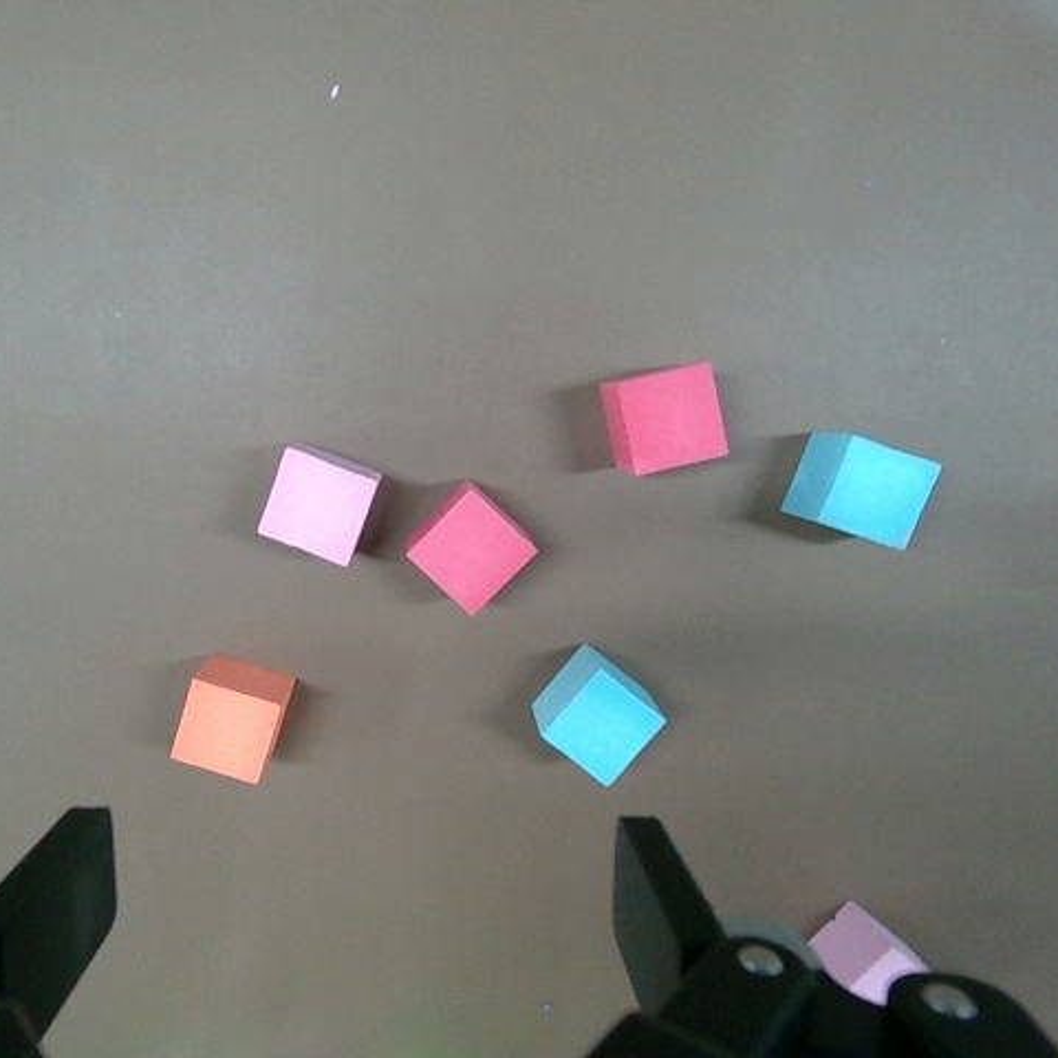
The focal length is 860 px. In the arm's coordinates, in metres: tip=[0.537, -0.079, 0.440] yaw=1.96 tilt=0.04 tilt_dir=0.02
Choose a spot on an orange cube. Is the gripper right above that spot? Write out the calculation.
Orange cube: at (239, 699)
Where the gripper would land: (413, 558)
Gap right in the picture: about -0.117 m
Gap up in the picture: about -0.095 m
Picture right, in the arm's axes = (cos(yaw), sin(yaw)) = (cos(1.96), sin(1.96)) = (-0.379, 0.925)
Picture up, in the arm's axes = (-sin(yaw), cos(yaw)) = (-0.925, -0.379)
Move = gap right * picture right + gap up * picture up = -0.117 * (-0.379, 0.925) + (-0.095) * (-0.925, -0.379) = (0.132, -0.072) m
Goal = tip + move = (0.537, -0.079) + (0.132, -0.072) = (0.669, -0.151) m
Distance to move = sqrt(0.132^2 + (-0.072)^2) = 0.150 m
Lined up (within 0.02 m)? 0.150 >= 0.02, so no
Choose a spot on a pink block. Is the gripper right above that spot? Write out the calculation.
Pink block: at (468, 545)
Where the gripper would land: (413, 558)
Gap right in the picture: about 0.036 m
Gap up in the picture: about 0.008 m
Picture right, in the arm's axes = (cos(yaw), sin(yaw)) = (cos(1.96), sin(1.96)) = (-0.379, 0.925)
Picture up, in the arm's axes = (-sin(yaw), cos(yaw)) = (-0.925, -0.379)
Move = gap right * picture right + gap up * picture up = 0.036 * (-0.379, 0.925) + 0.008 * (-0.925, -0.379) = (-0.021, 0.030) m
Goal = tip + move = (0.537, -0.079) + (-0.021, 0.030) = (0.516, -0.049) m
Distance to move = sqrt((-0.021)^2 + 0.030^2) = 0.037 m
Lined up (within 0.02 m)? 0.037 >= 0.02, so no
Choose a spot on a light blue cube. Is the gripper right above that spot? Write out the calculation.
Light blue cube: at (596, 715)
Where the gripper would land: (413, 558)
Gap right in the picture: about 0.119 m
Gap up in the picture: about -0.107 m
Picture right, in the arm's axes = (cos(yaw), sin(yaw)) = (cos(1.96), sin(1.96)) = (-0.379, 0.925)
Picture up, in the arm's axes = (-sin(yaw), cos(yaw)) = (-0.925, -0.379)
Move = gap right * picture right + gap up * picture up = 0.119 * (-0.379, 0.925) + (-0.107) * (-0.925, -0.379) = (0.054, 0.151) m
Goal = tip + move = (0.537, -0.079) + (0.054, 0.151) = (0.591, 0.072) m
Distance to move = sqrt(0.054^2 + 0.151^2) = 0.160 m
Lined up (within 0.02 m)? 0.160 >= 0.02, so no
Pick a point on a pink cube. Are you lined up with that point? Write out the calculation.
Pink cube: at (320, 494)
Where the gripper would land: (413, 558)
Gap right in the picture: about -0.056 m
Gap up in the picture: about 0.042 m
Picture right, in the arm's axes = (cos(yaw), sin(yaw)) = (cos(1.96), sin(1.96)) = (-0.379, 0.925)
Picture up, in the arm's axes = (-sin(yaw), cos(yaw)) = (-0.925, -0.379)
Move = gap right * picture right + gap up * picture up = -0.056 * (-0.379, 0.925) + 0.042 * (-0.925, -0.379) = (-0.018, -0.068) m
Goal = tip + move = (0.537, -0.079) + (-0.018, -0.068) = (0.519, -0.147) m
Distance to move = sqrt((-0.018)^2 + (-0.068)^2) = 0.070 m
Lined up (within 0.02 m)? 0.070 >= 0.02, so no
